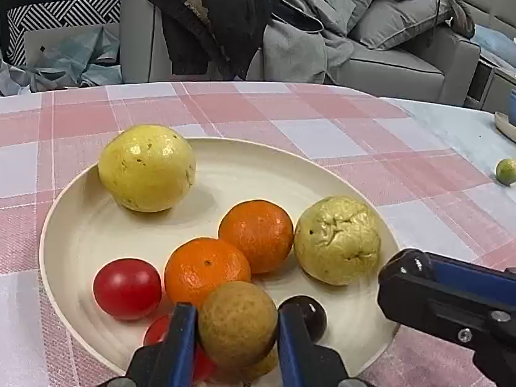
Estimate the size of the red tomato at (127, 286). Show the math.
True span: about 2.7 cm
Edge pixels: (127, 258), (127, 320)
Span in pixels = 320 - 258 = 62 px
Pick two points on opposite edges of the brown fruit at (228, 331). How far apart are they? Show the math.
True span: about 2.4 cm
Edge pixels: (198, 331), (275, 331)
Span in pixels = 275 - 198 = 77 px
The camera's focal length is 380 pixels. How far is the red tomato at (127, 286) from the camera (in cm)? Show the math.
Depth = focal length * true span / span in pixels = 380 * 2.7 / 62 = 16.5 cm
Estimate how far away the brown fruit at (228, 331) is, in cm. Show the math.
Depth = focal length * true span / span in pixels = 380 * 2.4 / 77 = 11.8 cm
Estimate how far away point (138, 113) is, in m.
0.347
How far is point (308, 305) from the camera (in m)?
0.168
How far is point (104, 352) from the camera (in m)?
0.141
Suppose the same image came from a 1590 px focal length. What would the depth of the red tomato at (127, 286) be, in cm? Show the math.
Depth = focal length * true span / span in pixels = 1590 * 2.7 / 62 = 69.2 cm
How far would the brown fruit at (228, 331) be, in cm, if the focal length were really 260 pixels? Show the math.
Depth = focal length * true span / span in pixels = 260 * 2.4 / 77 = 8.1 cm
